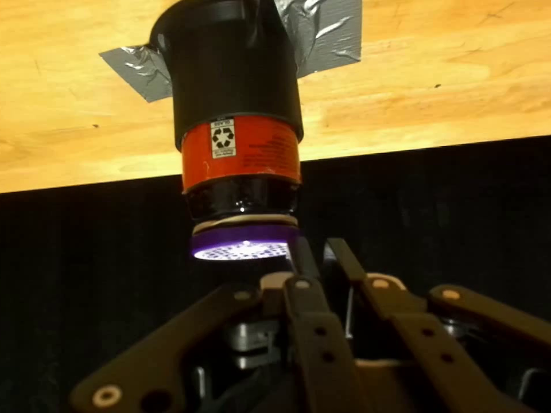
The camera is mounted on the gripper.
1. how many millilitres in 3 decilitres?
300 mL
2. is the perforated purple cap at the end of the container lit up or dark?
It's lit up with a bright whitish-violet glow.
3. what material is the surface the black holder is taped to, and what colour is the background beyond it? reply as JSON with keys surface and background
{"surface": "light wood", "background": "black"}
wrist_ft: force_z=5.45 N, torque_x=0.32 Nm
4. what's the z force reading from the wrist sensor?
The z force reads 5.45 N.
5. Which is nearer to the camera, would you say: the surface at (211,73) or the surface at (396,20)?
the surface at (211,73)
6. Estimate the true distance between the jar at (243,167) and the surface at (396,20). (in cm)
14.2 cm
7. Work out how far the jar at (243,167) is from the camera's viewpoint. (in cm)
22.6 cm
8. Are the camera and the surface at (3,223) more than 60 cm apart? Answer yes or no.
yes
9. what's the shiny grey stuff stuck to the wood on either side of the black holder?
It looks like silver duct tape.
